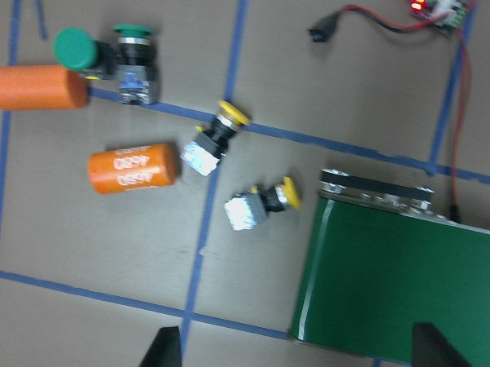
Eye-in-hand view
**Estimate the distance from the fingertips to the plain orange cylinder @ (31, 87).**
0.370 metres

**left or right of the jaws: the green cap @ (75, 48)**
left

**Gripper-frame vertical error to the green cap @ (75, 48)?**
0.171 metres up

